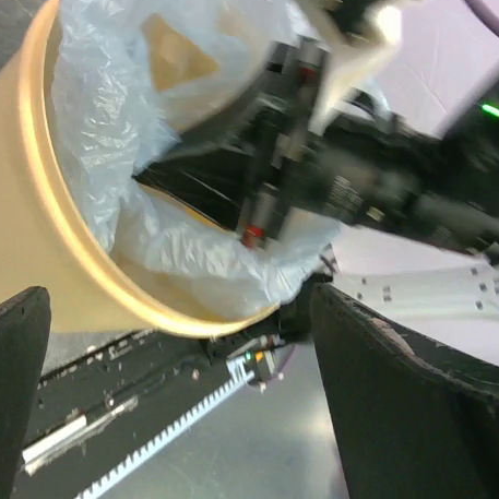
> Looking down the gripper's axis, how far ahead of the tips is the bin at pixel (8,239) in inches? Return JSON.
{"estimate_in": 3.7}
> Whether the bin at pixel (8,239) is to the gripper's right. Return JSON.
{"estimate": false}
